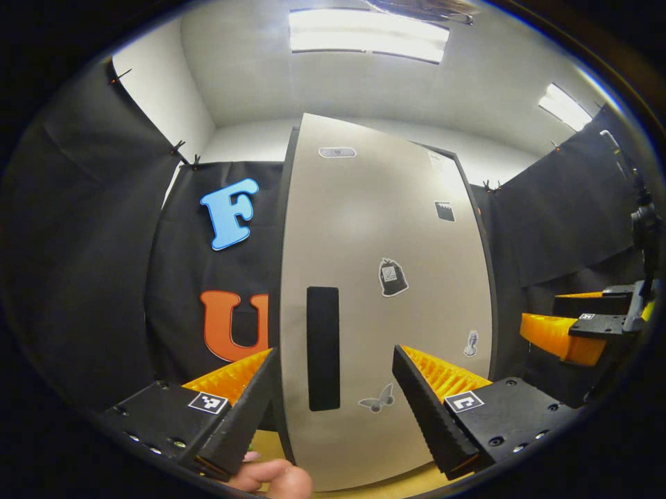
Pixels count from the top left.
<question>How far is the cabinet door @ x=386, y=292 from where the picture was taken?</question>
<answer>About 10.0 in.</answer>
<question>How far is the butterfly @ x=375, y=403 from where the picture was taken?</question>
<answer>About 7.7 in.</answer>
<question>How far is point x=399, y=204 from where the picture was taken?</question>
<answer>About 12.2 in.</answer>
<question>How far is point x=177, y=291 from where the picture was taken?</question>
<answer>About 24.8 in.</answer>
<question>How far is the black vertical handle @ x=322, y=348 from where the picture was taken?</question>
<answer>About 8.3 in.</answer>
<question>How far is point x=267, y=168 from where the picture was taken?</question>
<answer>About 36.1 in.</answer>
